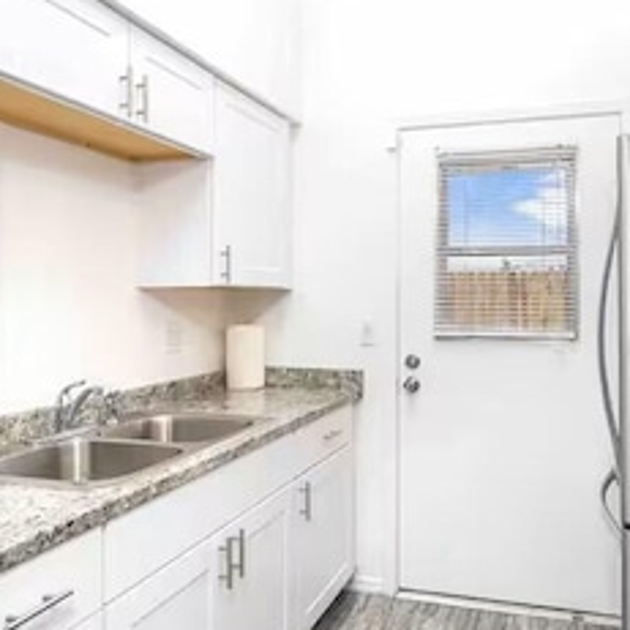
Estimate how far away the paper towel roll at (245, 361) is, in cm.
298.7
